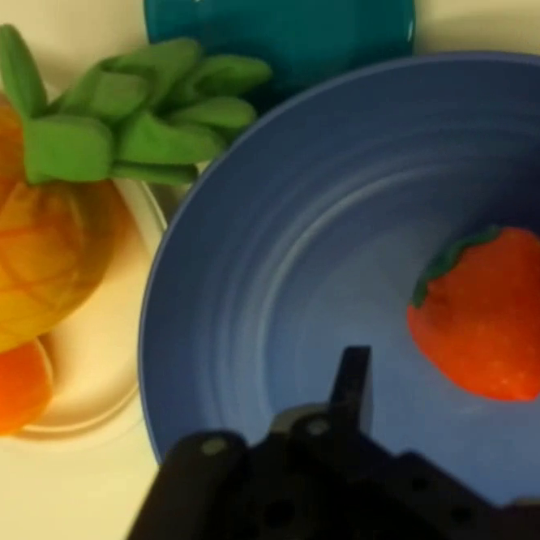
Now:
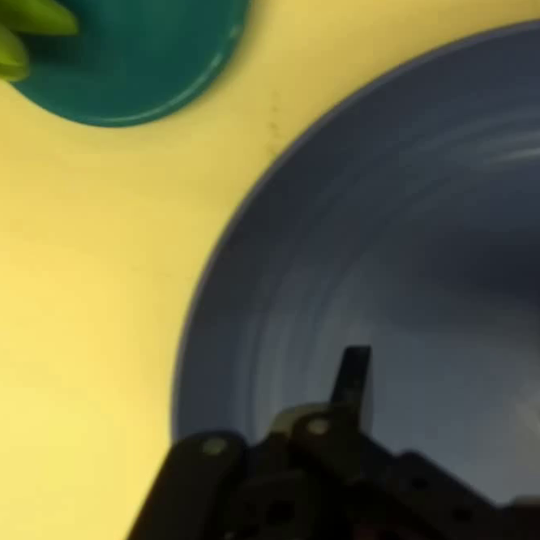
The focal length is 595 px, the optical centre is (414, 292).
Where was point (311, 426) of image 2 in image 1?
on the gripper
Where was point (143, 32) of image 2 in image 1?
[332, 60]
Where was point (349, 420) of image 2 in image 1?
on the gripper
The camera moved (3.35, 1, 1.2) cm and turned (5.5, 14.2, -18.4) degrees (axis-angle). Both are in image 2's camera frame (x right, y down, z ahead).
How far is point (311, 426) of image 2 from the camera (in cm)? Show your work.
Same point in image 1: it moves with the camera, so can't triangulate
Depth ≈ 11.4 cm
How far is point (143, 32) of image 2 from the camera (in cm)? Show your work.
Same point in image 1: (332, 60)
Lens distortion: small
Corrected for the turn = (332, 60) rotated by (-5.5, -14.2, 18.4) degrees = (254, 75)
Shift in x = 254 − 143 = 111 px
Pixels from centre = 254 − 414 = -160 px
Depth = (focal length × move right − pixels from centre × move ahead) ÷ shift = (595 × 3.35 − (-160) × 1.2) ÷ 111 = (1993.25 − (-192)) ÷ 111 = 2185.25 ÷ 111 = 19.7 cm
